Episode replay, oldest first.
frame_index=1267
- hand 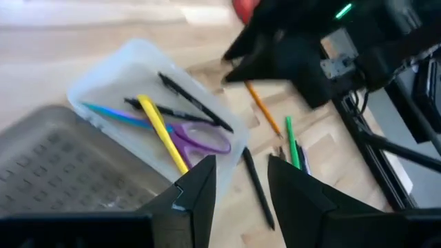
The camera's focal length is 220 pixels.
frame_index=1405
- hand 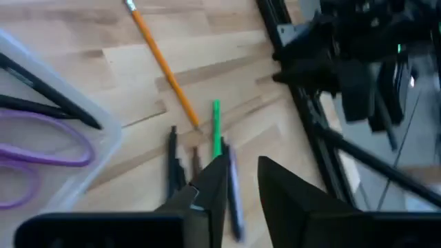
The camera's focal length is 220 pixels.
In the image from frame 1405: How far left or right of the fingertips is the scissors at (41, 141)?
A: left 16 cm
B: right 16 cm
A

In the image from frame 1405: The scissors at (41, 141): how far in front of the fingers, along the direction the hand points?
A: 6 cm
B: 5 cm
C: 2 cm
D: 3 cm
A

